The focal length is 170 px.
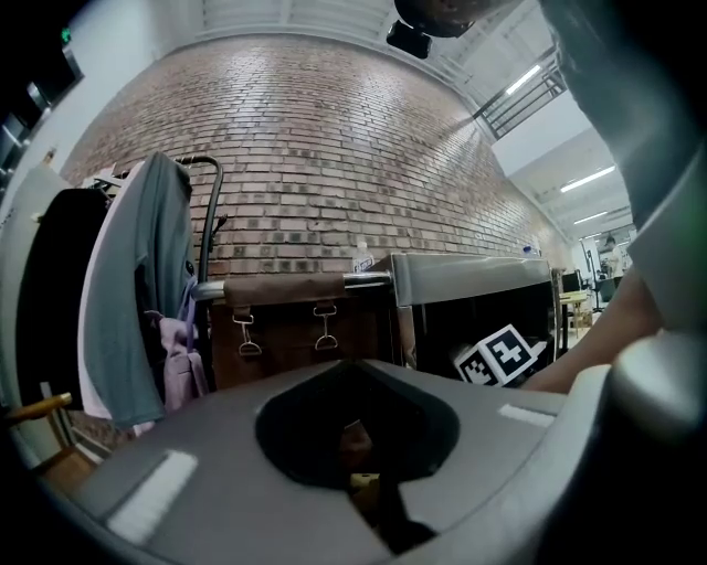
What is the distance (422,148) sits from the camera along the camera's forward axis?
3.488ft

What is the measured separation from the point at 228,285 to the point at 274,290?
0.061m

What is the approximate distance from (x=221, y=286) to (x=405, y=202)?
960 mm

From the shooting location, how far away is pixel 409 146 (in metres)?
1.010

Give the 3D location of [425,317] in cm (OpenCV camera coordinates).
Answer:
(32.0, 16.6, 70.0)

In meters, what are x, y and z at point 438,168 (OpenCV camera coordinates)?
(0.652, -0.871, 1.073)

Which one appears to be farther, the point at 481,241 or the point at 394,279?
the point at 481,241

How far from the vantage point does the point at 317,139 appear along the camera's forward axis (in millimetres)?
763

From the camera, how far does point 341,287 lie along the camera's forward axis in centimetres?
21.5

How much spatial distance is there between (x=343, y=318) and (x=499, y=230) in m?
1.841

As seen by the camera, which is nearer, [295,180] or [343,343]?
[343,343]

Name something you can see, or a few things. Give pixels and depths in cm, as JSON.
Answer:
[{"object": "bag", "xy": [299, 330], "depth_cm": 20.9}]

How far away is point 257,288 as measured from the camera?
18.4 cm

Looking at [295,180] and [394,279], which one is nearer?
[394,279]

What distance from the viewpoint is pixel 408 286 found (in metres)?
0.232

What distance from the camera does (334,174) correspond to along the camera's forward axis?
0.759 meters

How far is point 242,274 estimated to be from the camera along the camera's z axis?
56.9 centimetres

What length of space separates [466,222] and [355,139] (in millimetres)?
964
